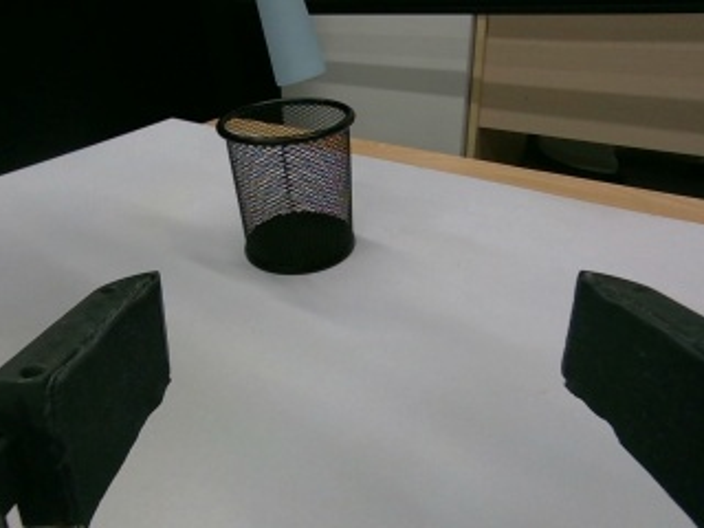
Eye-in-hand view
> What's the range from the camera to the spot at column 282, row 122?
About 343 mm
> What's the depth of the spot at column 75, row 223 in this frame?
About 412 mm
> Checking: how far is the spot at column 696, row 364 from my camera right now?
About 71 mm
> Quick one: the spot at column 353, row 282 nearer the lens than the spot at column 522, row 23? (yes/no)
Yes
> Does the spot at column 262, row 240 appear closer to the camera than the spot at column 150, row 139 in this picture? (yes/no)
Yes
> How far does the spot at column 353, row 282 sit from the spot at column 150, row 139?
About 426 mm
